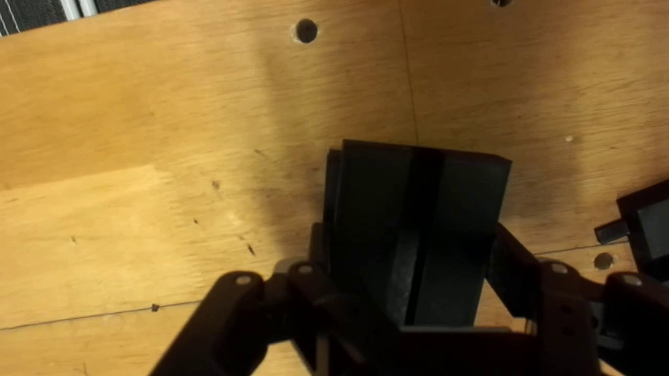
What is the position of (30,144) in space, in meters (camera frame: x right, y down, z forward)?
(-0.146, -0.022, 0.183)

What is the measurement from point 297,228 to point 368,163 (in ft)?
0.208

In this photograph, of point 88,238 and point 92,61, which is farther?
point 88,238

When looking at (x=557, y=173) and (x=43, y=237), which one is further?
(x=43, y=237)

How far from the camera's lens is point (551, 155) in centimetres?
17.1

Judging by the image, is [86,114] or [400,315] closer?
[400,315]

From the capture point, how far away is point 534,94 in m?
0.163

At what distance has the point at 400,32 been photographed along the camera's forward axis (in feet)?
0.521

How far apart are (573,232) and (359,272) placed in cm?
10.8

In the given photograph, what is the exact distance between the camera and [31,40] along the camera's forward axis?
0.553 feet

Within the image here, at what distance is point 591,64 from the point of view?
0.159 metres

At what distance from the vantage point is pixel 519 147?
0.170m

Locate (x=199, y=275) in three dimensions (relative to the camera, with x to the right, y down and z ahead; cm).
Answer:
(-7.1, 4.4, 19.9)

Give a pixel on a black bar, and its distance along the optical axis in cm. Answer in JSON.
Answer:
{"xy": [376, 220], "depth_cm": 14.6}

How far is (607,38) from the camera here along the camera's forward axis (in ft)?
0.510

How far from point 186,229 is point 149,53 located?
8.3 centimetres

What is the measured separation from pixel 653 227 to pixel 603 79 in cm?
6.7

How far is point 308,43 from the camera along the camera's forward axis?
16.3 cm
